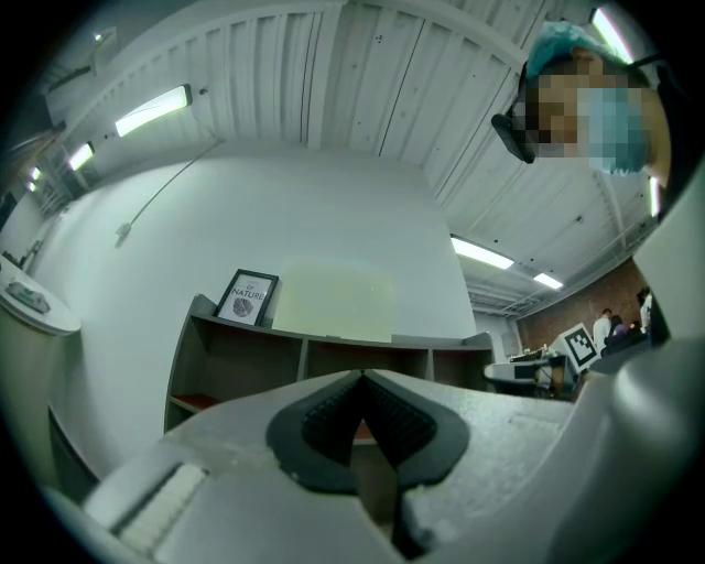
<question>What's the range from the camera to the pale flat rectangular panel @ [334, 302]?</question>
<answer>About 0.548 m</answer>
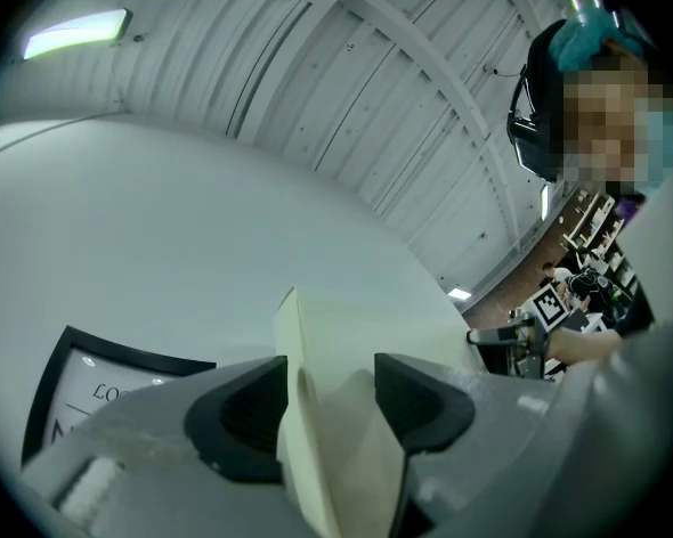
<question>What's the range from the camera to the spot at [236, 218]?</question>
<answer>About 0.326 m</answer>
